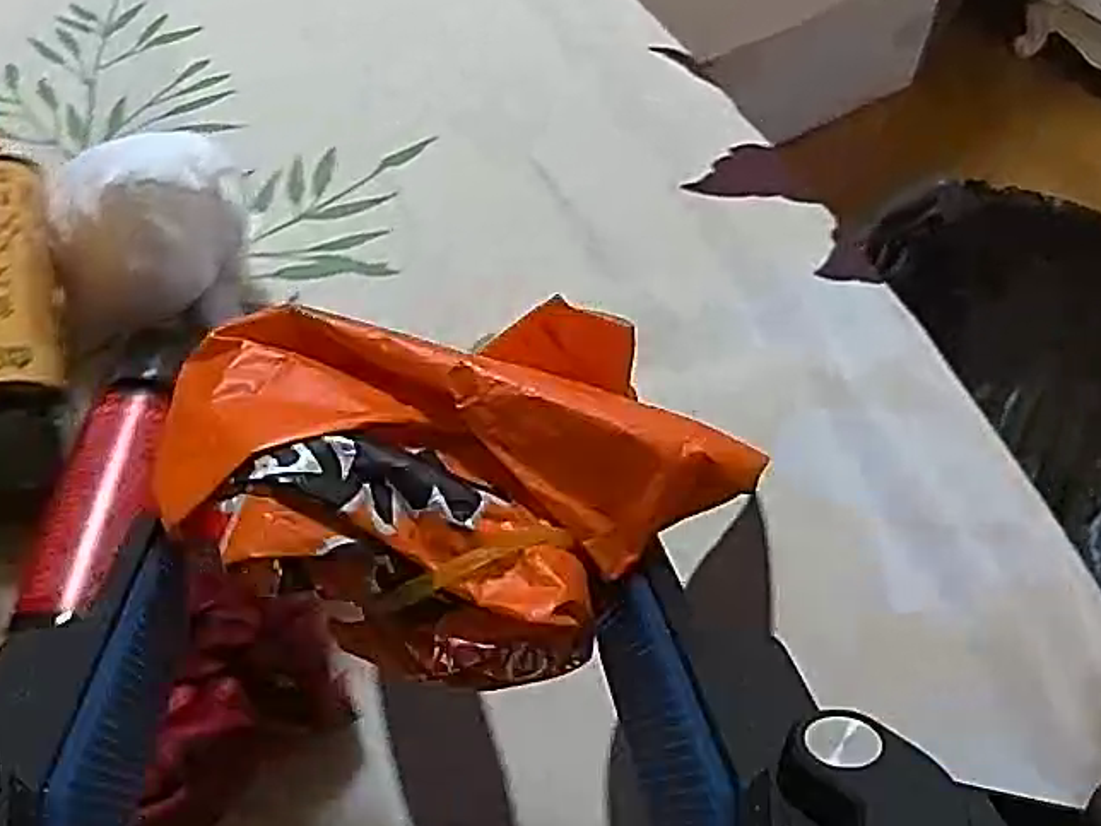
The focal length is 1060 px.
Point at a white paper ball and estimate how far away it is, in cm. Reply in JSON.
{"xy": [146, 221], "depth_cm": 20.0}
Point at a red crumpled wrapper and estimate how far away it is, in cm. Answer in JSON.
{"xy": [248, 698], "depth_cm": 15.3}
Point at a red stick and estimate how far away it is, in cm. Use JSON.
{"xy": [94, 503], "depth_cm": 17.3}
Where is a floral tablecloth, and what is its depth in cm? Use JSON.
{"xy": [479, 31], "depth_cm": 34.7}
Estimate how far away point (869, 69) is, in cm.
148.5
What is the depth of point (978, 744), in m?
0.168
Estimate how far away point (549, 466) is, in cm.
10.7
